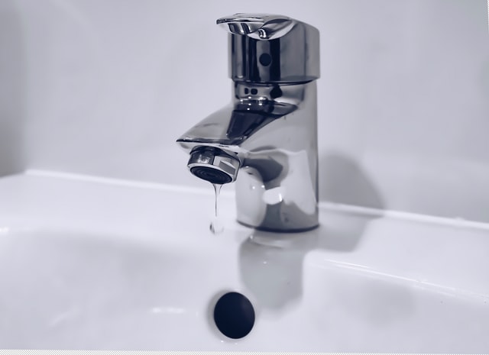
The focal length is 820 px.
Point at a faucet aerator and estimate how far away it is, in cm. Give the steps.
Position in the image: (213, 165)
Edge pixels: (190, 157), (237, 172)
Apparent size = sqrt((237 - 190)^2 + (172 - 157)^2) = 49 px
Real size: about 2.6 cm
Distance from the camera = focal length * real size / apparent size = 820 * 2.6 / 49 = 43.5 cm
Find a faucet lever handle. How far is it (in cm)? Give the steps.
Position in the image: (257, 25)
Edge pixels: (215, 22), (292, 27)
Apparent size = sqrt((292 - 215)^2 + (27 - 22)^2) = 77 px
Real size: about 4.0 cm
Distance from the camera = focal length * real size / apparent size = 820 * 4.0 / 77 = 42.6 cm
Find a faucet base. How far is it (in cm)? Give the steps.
Position in the image: (280, 230)
Edge pixels: (238, 222), (318, 227)
Apparent size = sqrt((318 - 238)^2 + (227 - 222)^2) = 80 px
Real size: about 4.9 cm
Distance from the camera = focal length * real size / apparent size = 820 * 4.9 / 80 = 50.2 cm
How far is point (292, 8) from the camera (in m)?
0.532
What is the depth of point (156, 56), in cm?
58.7
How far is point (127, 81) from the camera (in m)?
0.603
